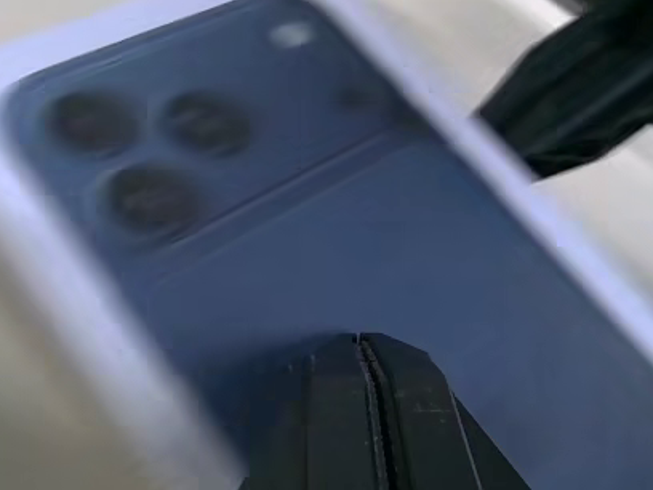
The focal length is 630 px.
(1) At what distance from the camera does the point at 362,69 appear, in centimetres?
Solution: Maybe 14 centimetres.
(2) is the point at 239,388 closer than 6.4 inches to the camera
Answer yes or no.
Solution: Yes.
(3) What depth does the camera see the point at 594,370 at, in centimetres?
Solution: Looks like 12 centimetres.
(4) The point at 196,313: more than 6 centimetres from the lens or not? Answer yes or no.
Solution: Yes.
